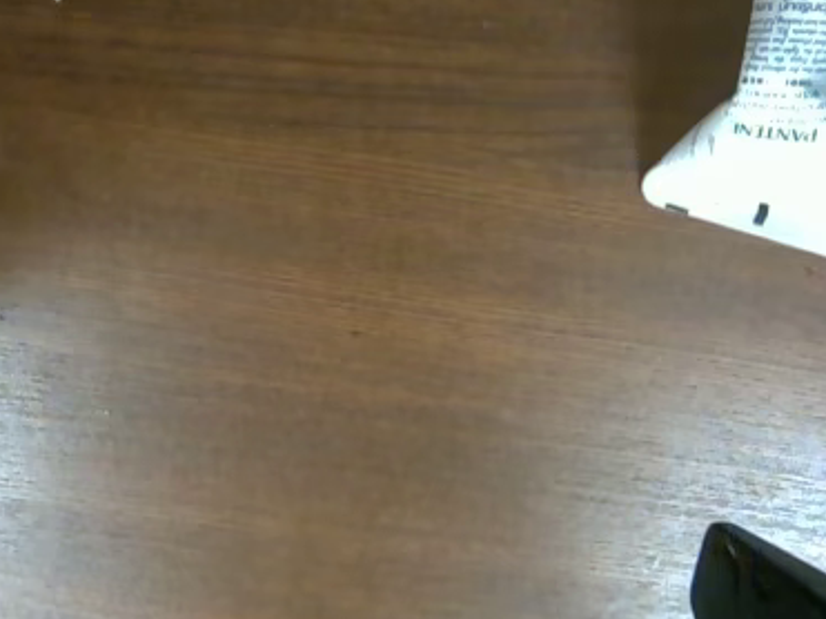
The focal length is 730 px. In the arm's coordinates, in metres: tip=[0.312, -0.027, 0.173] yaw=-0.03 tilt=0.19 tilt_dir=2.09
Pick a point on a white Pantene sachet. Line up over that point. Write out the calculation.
White Pantene sachet: pixel (782, 168)
Going straight down, the gripper lands at: (389, 261)
Offset right in the image ≈ 0.113 m
Offset up in the image ≈ 0.042 m
Image right, in the arm's axes = (cos(yaw), sin(yaw)) = (cos(-0.03), sin(-0.03)) = (1.000, -0.030)
Image up, in the arm's axes = (-sin(yaw), cos(yaw)) = (0.030, 1.000)
Move = offset right * image right + offset up * image up = 0.113 * (1.000, -0.030) + 0.042 * (0.030, 1.000) = (0.114, 0.039) m
Goal = tip + move = (0.312, -0.027) + (0.114, 0.039) = (0.426, 0.012) m
Length of the move = sqrt(0.114^2 + 0.039^2) = 0.120 m
Lined up already (within 0.02 m)? 0.120 >= 0.02, so no
